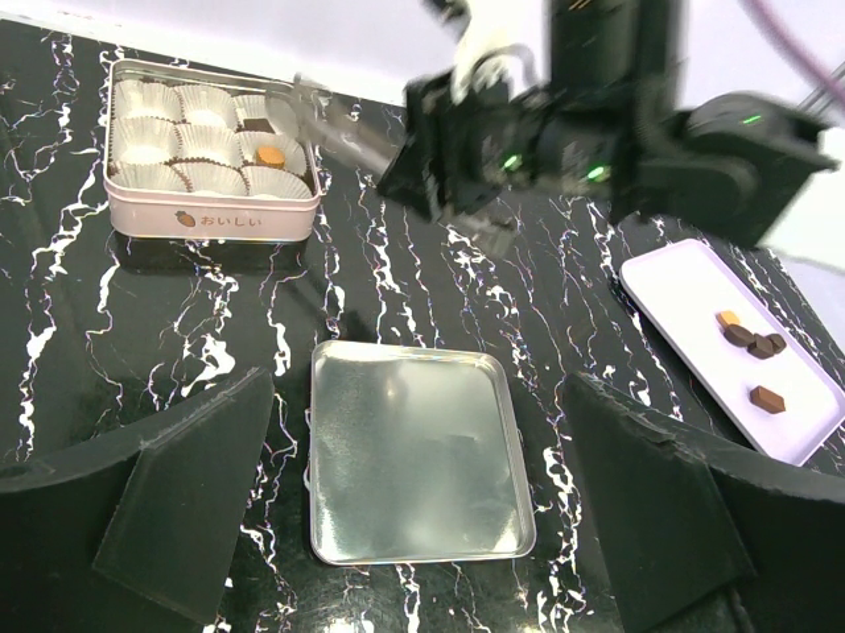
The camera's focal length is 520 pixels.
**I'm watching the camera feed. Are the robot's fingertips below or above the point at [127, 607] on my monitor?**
In the picture, the robot's fingertips are above the point at [127, 607].

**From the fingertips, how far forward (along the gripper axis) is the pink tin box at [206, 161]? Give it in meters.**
That'd be 0.348 meters.

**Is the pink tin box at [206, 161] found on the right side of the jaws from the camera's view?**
No.

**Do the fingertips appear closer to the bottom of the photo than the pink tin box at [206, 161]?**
Yes.

